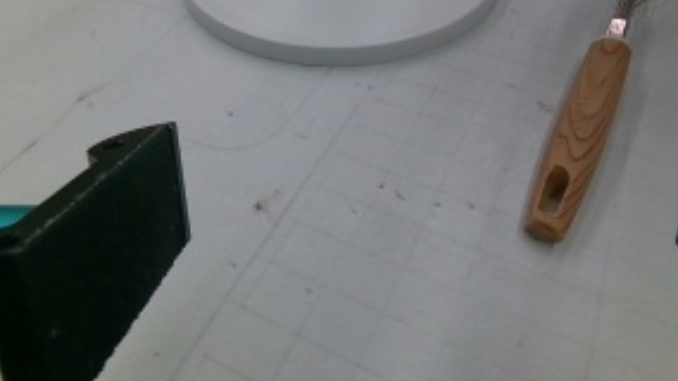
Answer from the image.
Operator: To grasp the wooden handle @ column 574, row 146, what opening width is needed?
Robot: 0.9 in
